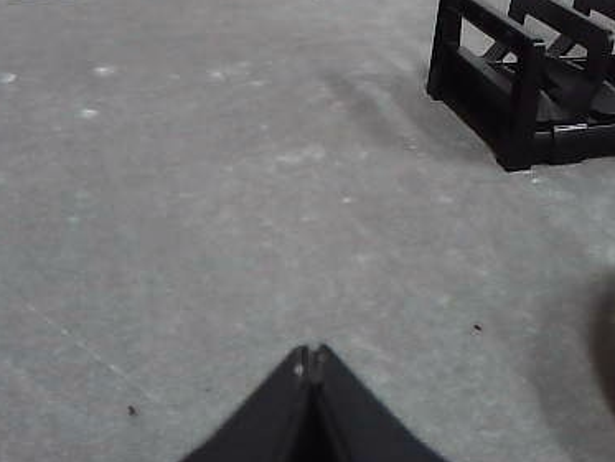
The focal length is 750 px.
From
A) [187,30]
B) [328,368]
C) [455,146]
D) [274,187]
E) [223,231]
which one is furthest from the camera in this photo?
[187,30]

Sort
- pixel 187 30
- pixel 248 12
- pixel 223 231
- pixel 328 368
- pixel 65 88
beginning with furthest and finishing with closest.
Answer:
pixel 248 12, pixel 187 30, pixel 65 88, pixel 223 231, pixel 328 368

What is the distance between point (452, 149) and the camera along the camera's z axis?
46.3cm

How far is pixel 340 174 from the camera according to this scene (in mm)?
432

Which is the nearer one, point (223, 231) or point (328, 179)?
point (223, 231)

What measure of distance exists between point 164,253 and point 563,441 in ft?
0.637

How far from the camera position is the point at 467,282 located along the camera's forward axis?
351mm

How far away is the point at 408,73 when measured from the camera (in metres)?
0.562

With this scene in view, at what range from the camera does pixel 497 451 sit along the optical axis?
0.887 ft

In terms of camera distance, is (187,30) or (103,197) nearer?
(103,197)

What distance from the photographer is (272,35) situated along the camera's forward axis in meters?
0.620

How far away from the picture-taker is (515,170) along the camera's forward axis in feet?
1.450

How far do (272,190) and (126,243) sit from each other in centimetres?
8.8

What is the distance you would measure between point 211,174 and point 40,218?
96 millimetres

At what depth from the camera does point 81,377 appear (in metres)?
0.291

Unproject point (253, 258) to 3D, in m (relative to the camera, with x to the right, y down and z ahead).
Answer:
(-0.026, 0.013, 0.360)

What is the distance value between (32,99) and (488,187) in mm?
300

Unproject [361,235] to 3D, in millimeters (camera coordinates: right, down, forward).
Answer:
(28, 2, 380)

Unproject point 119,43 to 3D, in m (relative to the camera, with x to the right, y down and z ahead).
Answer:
(-0.148, -0.148, 0.590)

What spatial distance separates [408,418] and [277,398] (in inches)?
7.25

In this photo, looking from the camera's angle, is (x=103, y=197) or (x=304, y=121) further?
(x=304, y=121)

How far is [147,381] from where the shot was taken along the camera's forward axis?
0.290 metres

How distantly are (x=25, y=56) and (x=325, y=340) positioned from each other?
1.208 ft
